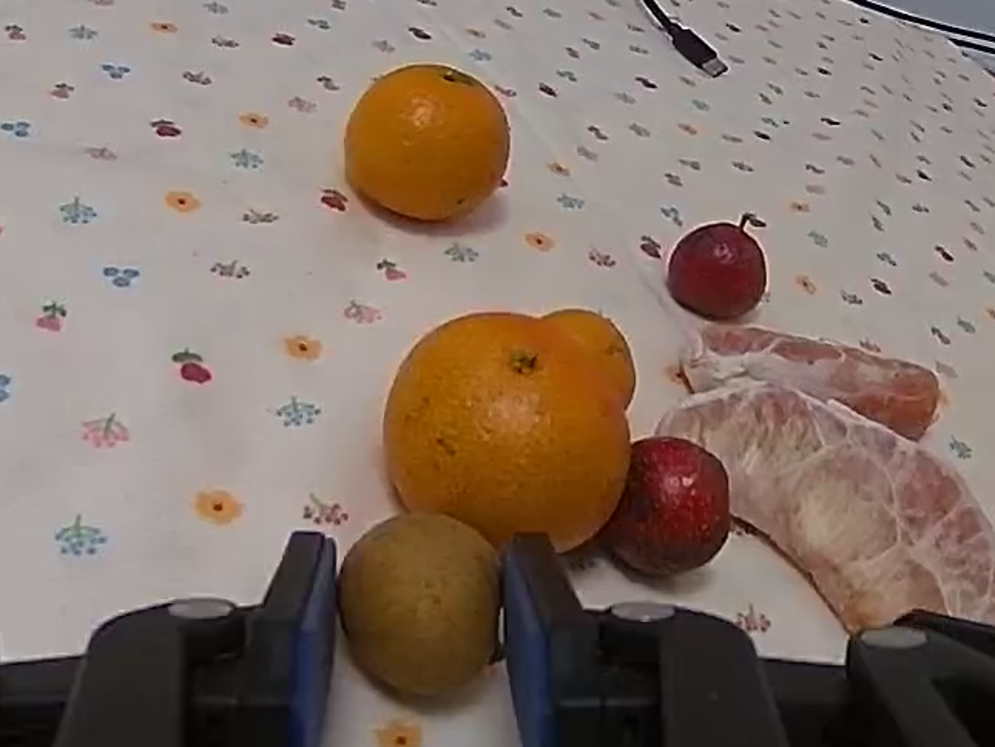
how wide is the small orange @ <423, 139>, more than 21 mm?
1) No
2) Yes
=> 2) Yes
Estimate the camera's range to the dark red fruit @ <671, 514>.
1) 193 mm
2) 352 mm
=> 1) 193 mm
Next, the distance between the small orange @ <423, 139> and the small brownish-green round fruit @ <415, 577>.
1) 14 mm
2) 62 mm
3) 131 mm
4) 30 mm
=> 3) 131 mm
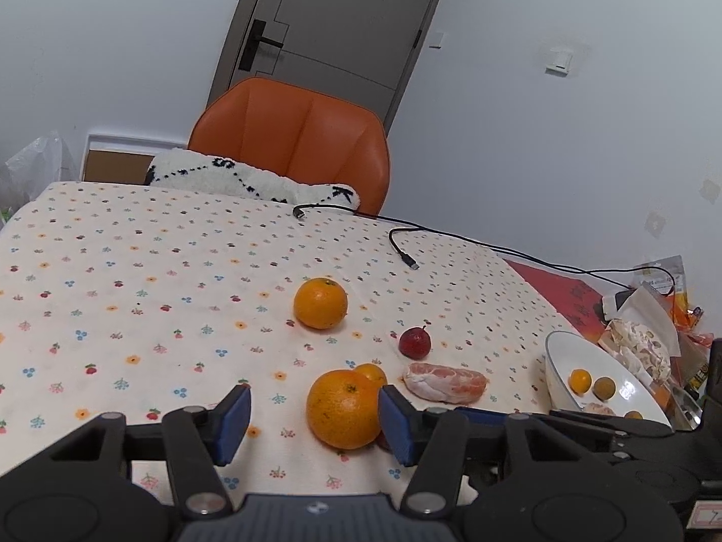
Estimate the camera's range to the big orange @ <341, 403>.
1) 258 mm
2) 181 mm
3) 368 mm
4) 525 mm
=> 2) 181 mm
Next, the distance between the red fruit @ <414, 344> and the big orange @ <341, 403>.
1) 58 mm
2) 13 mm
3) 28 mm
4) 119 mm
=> 4) 119 mm
